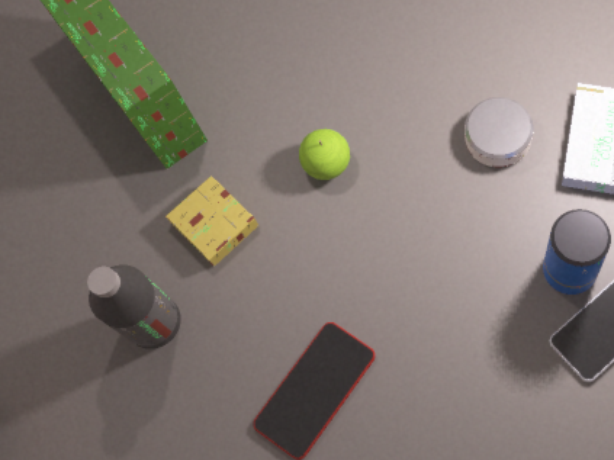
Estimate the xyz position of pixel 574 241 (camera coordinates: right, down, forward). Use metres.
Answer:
(0.288, 0.013, 1.037)

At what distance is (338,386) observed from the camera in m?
1.14

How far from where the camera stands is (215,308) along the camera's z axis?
1205 mm

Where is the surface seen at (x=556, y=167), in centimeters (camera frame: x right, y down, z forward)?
(31.0, -7.8, 119.6)

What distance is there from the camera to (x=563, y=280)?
109.4cm

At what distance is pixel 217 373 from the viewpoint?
1.18 metres

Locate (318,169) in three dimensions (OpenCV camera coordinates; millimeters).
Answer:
(14, -74, 1195)

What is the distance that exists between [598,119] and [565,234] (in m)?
0.21

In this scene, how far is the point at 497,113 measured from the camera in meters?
1.19

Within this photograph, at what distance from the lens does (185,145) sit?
49.49 inches

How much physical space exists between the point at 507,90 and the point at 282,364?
44.8cm

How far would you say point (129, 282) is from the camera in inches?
42.32

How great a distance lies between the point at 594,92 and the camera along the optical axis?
1.19m

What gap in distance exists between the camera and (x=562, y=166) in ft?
3.92
